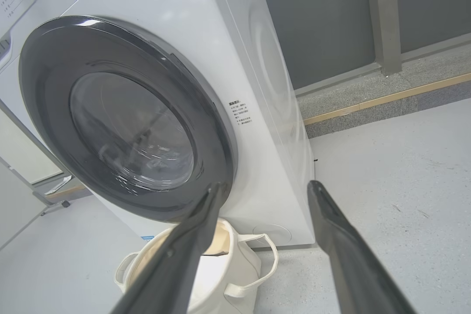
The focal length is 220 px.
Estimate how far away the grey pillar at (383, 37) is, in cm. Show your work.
Real span ≈ 11.3 cm
Edge pixels: (374, 38), (399, 36)
Apparent span = sqrt((399 - 374)^2 + (38 - 36)^2) = 25 px
Distance from the camera = focal length * real span / apparent span = 220 * 11.3 / 25 = 99.4 cm
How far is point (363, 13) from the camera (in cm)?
103.5
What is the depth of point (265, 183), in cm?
48.8
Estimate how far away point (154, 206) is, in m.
0.563
